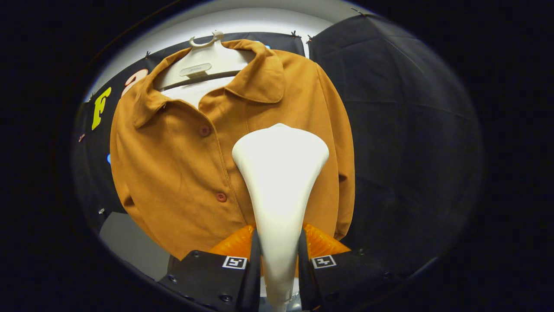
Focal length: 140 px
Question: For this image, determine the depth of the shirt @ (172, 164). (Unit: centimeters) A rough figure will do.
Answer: 16

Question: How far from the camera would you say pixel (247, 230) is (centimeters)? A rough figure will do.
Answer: 12

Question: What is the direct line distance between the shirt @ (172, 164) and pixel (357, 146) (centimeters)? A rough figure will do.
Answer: 70

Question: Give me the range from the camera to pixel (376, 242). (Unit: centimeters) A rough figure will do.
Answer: 46

